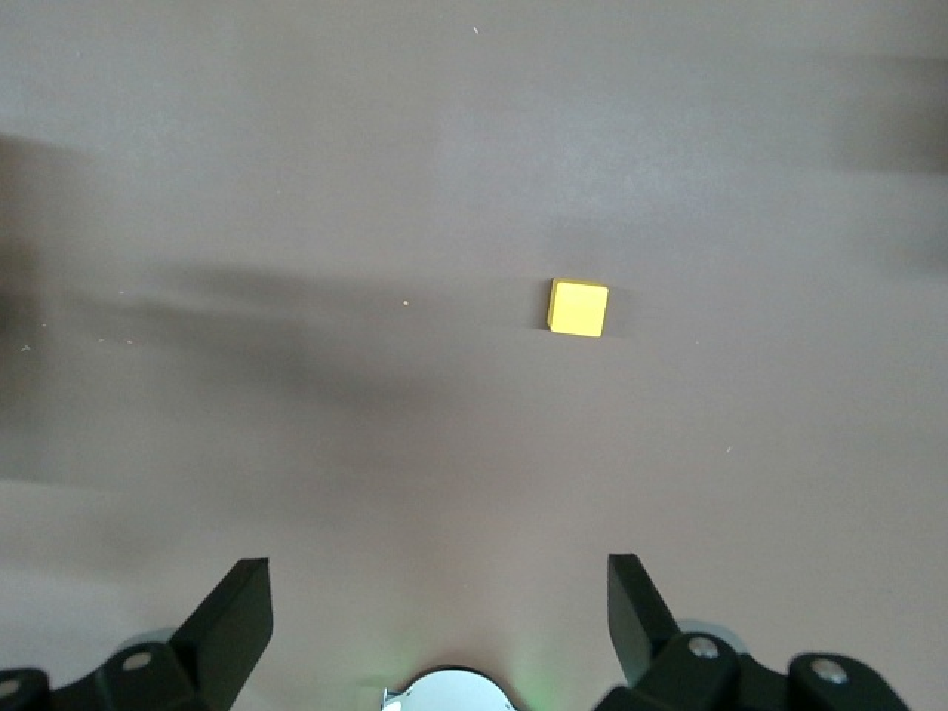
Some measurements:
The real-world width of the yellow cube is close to 5.4 centimeters.
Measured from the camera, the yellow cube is 55.4 centimeters away.
